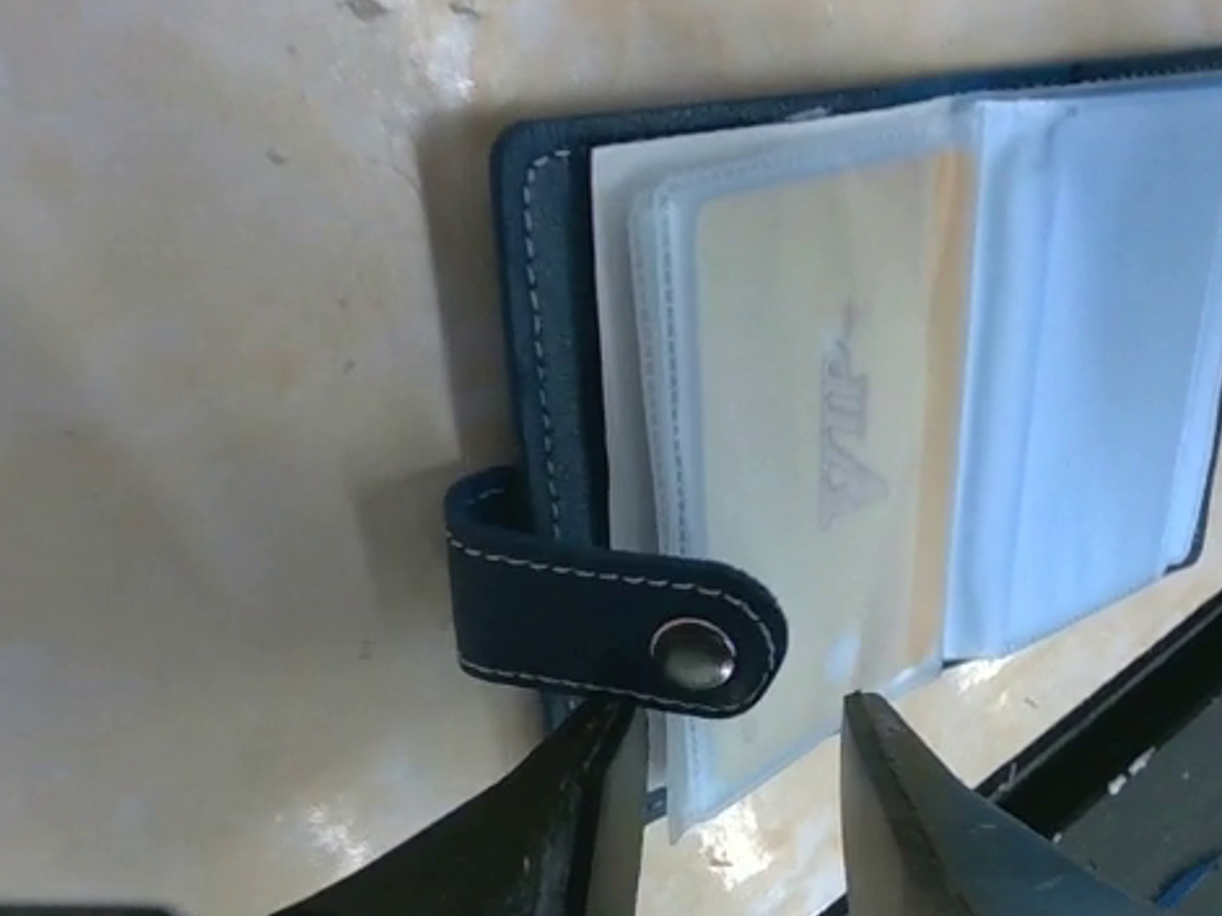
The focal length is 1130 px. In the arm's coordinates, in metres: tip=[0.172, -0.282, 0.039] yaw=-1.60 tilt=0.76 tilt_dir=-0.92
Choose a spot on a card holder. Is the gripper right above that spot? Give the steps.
Card holder: pixel (566, 600)
Spot straight below the gripper: (631, 647)
Gap right in the picture ≈ -0.023 m
Gap up in the picture ≈ 0.024 m
Picture right, in the arm's axes = (cos(yaw), sin(yaw)) = (cos(-1.60), sin(-1.60)) = (-0.029, -1.000)
Picture up, in the arm's axes = (-sin(yaw), cos(yaw)) = (1.000, -0.029)
Move = gap right · picture right + gap up · picture up = -0.023 · (-0.029, -1.000) + 0.024 · (1.000, -0.029) = (0.025, 0.022) m
Target = tip + move = (0.172, -0.282) + (0.025, 0.022) = (0.197, -0.260) m
Length of the move = √(0.025² + 0.022²) = 0.033 m
Lined up (within 0.02 m)? 0.033 ≥ 0.02, so no
